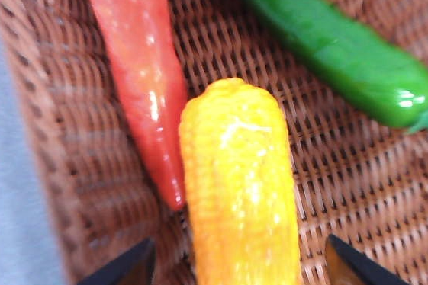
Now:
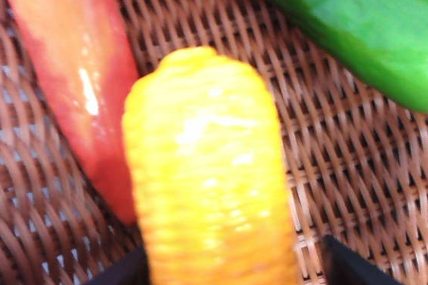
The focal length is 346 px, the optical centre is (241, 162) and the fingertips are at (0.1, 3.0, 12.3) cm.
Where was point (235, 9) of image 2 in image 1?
[256, 50]
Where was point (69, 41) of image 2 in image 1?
[144, 71]
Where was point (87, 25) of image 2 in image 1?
[158, 61]
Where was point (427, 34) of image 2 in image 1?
[394, 73]
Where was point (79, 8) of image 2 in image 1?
[154, 49]
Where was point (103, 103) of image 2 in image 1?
[164, 115]
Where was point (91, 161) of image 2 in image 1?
[153, 158]
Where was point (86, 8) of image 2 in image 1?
[158, 49]
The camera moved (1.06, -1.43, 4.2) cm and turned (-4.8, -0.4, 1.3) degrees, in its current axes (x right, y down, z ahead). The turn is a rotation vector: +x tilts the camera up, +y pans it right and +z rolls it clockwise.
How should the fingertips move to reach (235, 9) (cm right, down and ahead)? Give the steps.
Match in image 1: (256, 50)
Lens distortion: small
With the camera's turn undone = (256, 50) rotated by (4.8, 0.4, -1.3) degrees = (256, 17)
Parallax in x = 256 − 235 = 21 px
Pixels from centre = 256 − 241 = 15 px
Depth = (focal length × move right − pixels from centre × move ahead) ÷ parallax = (346 × 1.06 − 15 × 4.2) ÷ 21 = (366.76 − 63) ÷ 21 = 303.76 ÷ 21 = 14.5 cm
Right of the camera = (x − centre x) × depth ÷ focal length = (235 − 241) × 14.5 ÷ 346 = -0.3 cm
Down from the camera = (y − centre y) × depth ÷ focal length = (9 − 162) × 14.5 ÷ 346 = -6.4 cm
From the fingertips = (right, down, depth) − fingertips = (-0.3, -6.4, 14.5) − (0.1, 3.0, 12.3) = (-0.4, -9.4, 2.2) cm
Would the fingertips close on that exact spot? no
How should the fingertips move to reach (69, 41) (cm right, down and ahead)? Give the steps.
Match in image 1: (144, 71)
Lens distortion: small
With the camera's turn undone = (144, 71) rotated by (4.8, 0.4, -1.3) degrees = (142, 42)
Parallax in x = 142 − 69 = 73 px
Pixels from centre = 142 − 241 = -99 px
Depth = (focal length × move right − pixels from centre × move ahead) ÷ parallax = (346 × 1.06 − (-99) × 4.2) ÷ 73 = (366.76 − (-415.8)) ÷ 73 = 782.56 ÷ 73 = 10.7 cm
Right of the camera = (x − centre x) × depth ÷ focal length = (69 − 241) × 10.7 ÷ 346 = -5.3 cm
Down from the camera = (y − centre y) × depth ÷ focal length = (41 − 162) × 10.7 ÷ 346 = -3.7 cm
From the fingertips = (right, down, depth) − fingertips = (-5.3, -3.7, 10.7) − (0.1, 3.0, 12.3) = (-5.4, -6.7, -1.6) cm
Would the fingertips close on that exact spot? no
